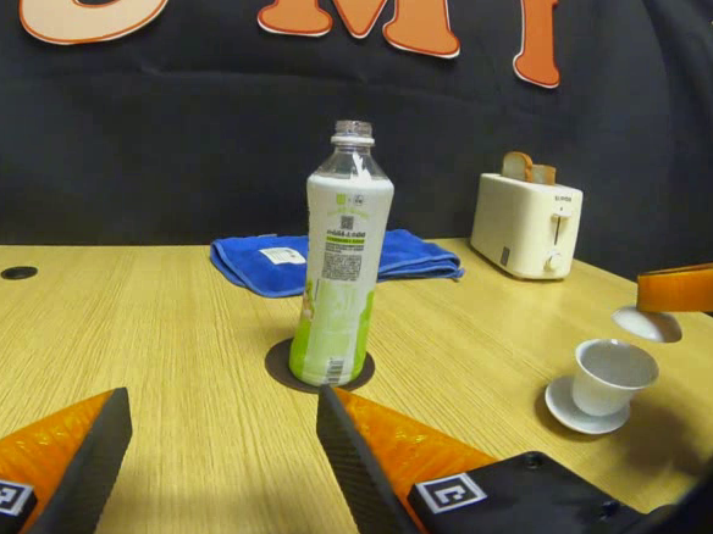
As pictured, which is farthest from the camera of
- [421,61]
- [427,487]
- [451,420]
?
[421,61]

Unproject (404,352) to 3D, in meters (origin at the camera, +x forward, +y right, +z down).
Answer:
(0.382, 0.052, 0.096)

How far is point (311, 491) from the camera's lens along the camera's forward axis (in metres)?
0.20

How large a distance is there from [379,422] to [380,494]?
0.04 metres

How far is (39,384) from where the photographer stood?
0.720 ft

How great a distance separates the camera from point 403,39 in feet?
1.95

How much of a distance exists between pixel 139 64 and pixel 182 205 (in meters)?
0.29

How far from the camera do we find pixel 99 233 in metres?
0.57

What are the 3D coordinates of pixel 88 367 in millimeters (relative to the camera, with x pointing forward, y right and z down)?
(263, -215, 105)

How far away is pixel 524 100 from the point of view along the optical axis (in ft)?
2.50

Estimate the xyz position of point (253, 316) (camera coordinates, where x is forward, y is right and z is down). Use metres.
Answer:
(0.415, -0.110, 0.063)

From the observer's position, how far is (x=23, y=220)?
0.50 metres

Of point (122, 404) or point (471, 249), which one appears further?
point (471, 249)

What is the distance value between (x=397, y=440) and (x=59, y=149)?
2.196ft

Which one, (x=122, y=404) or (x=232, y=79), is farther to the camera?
(x=232, y=79)

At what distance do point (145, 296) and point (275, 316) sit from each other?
161 millimetres

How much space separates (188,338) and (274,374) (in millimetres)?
101

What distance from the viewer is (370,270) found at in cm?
29.3

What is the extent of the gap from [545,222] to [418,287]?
0.831ft

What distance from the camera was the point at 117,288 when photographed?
424 millimetres

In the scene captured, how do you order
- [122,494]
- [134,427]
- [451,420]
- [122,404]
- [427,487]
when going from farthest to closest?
[451,420] → [134,427] → [122,494] → [122,404] → [427,487]

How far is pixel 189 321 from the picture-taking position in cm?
38.2

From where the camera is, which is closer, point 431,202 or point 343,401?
point 343,401
